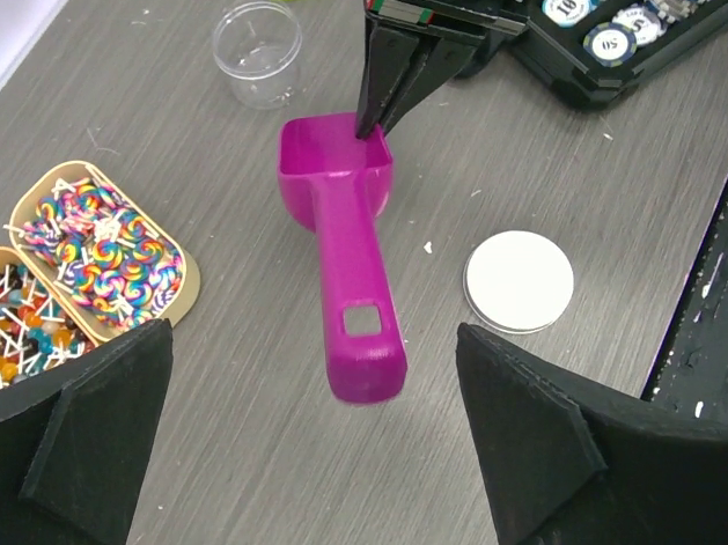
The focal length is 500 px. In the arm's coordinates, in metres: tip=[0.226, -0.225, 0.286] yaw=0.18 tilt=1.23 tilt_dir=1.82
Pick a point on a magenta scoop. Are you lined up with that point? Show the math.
Magenta scoop: at (351, 271)
Going straight down, the gripper lands at: (377, 410)
Error right in the picture ≈ 0.010 m, after correcting for the viewing angle (in raw pixels, the point is left of the landing spot)
Error up in the picture ≈ 0.024 m
Picture right, in the arm's axes = (cos(yaw), sin(yaw)) = (cos(0.18), sin(0.18)) = (0.984, 0.179)
Picture up, in the arm's axes = (-sin(yaw), cos(yaw)) = (-0.179, 0.984)
Move = error right * picture right + error up * picture up = 0.010 * (0.984, 0.179) + 0.024 * (-0.179, 0.984) = (0.006, 0.025) m
New position = tip + move = (0.226, -0.225) + (0.006, 0.025) = (0.232, -0.200) m
Distance to move = sqrt(0.006^2 + 0.025^2) = 0.026 m
Lined up (within 0.02 m)? 0.026 >= 0.02, so no
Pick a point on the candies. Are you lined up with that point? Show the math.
Candies: at (104, 249)
Going straight down, the gripper lands at: (377, 410)
Error right in the picture ≈ -0.234 m
Error up in the picture ≈ 0.138 m
Picture right, in the arm's axes = (cos(yaw), sin(yaw)) = (cos(0.18), sin(0.18)) = (0.984, 0.179)
Picture up, in the arm's axes = (-sin(yaw), cos(yaw)) = (-0.179, 0.984)
Move = error right * picture right + error up * picture up = -0.234 * (0.984, 0.179) + 0.138 * (-0.179, 0.984) = (-0.255, 0.094) m
New position = tip + move = (0.226, -0.225) + (-0.255, 0.094) = (-0.029, -0.131) m
Distance to move = sqrt((-0.255)^2 + 0.094^2) = 0.272 m
Lined up (within 0.02 m)? 0.272 >= 0.02, so no
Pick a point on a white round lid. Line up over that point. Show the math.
White round lid: at (520, 282)
Going straight down, the gripper lands at: (377, 410)
Error right in the picture ≈ 0.118 m
Error up in the picture ≈ 0.096 m
Picture right, in the arm's axes = (cos(yaw), sin(yaw)) = (cos(0.18), sin(0.18)) = (0.984, 0.179)
Picture up, in the arm's axes = (-sin(yaw), cos(yaw)) = (-0.179, 0.984)
Move = error right * picture right + error up * picture up = 0.118 * (0.984, 0.179) + 0.096 * (-0.179, 0.984) = (0.099, 0.116) m
New position = tip + move = (0.226, -0.225) + (0.099, 0.116) = (0.325, -0.109) m
Distance to move = sqrt(0.099^2 + 0.116^2) = 0.153 m
Lined up before the move (within 0.02 m)? 0.153 >= 0.02, so no
